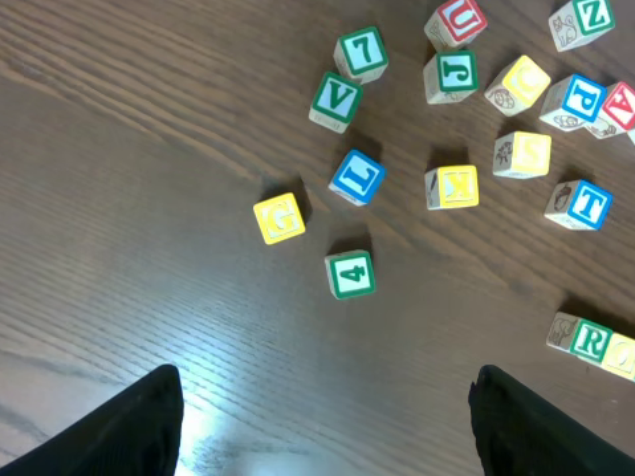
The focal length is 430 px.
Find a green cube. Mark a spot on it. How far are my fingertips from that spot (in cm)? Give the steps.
Where the fingertips would meet: at (319, 390), depth: about 9.5 cm
Green cube: at (349, 265), depth: about 31.3 cm
Ahead = object depth - fingertip depth = 31.3 - 9.5 = 21.8 cm
Right of the fingertips: about 1.9 cm
Down from the fingertips: about -1.4 cm
Straight-line distance = sqrt(ahead^2 + right^2 + down^2) = sqrt(21.8^2 + 1.9^2 + (-1.4)^2) = 21.9 cm
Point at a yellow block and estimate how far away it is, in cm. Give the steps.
Position in the image: (626, 350)
Edge pixels: (616, 374), (630, 338)
Span in pixels = sqrt((630 - 616)^2 + (374 - 338)^2) = 39 px
Physical span: about 3.0 cm
Depth = focal length * physical span / span in pixels = 430 * 3.0 / 39 = 33.1 cm
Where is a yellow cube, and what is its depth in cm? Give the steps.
Position in the image: (277, 216)
Edge pixels: (272, 198), (286, 238)
Span in pixels = sqrt((286 - 272)^2 + (238 - 198)^2) = 42 px
Physical span: about 3.0 cm
Depth = focal length * physical span / span in pixels = 430 * 3.0 / 42 = 30.7 cm
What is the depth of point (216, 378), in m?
0.335
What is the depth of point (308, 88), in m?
0.339
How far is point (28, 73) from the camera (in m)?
0.318
